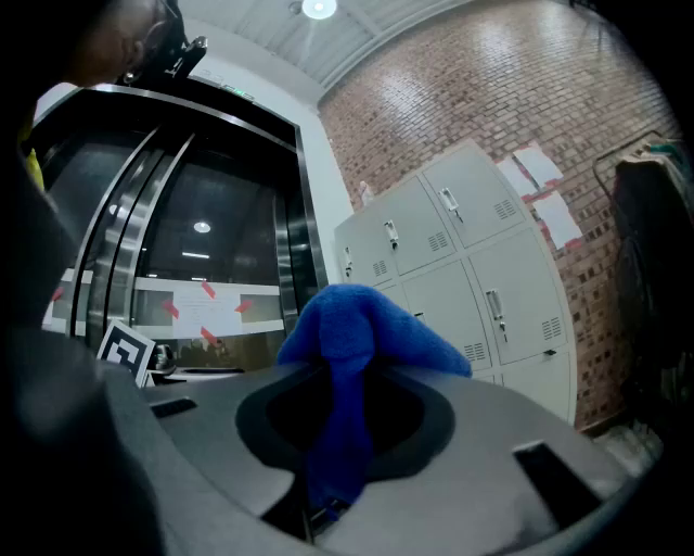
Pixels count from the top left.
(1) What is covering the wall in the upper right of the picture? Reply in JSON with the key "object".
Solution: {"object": "bricks"}
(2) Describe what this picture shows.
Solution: A wide-angle view from a gripper holding a blue cloth in a room with metal lockers, a brick wall and dark glass doors.
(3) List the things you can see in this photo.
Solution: There is a blue cloth, grey metal lockers, a brick wall, dark glass doors, taped sheets of paper, a black-and-white square marker, dark hanging clothes and a ceiling light.
(4) Which is at less depth: pixel (x=385, y=339) or pixel (x=332, y=205)?
Solution: pixel (x=385, y=339)
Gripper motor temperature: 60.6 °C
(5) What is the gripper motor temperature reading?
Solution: The gripper motor temperature is 60.6 °C.
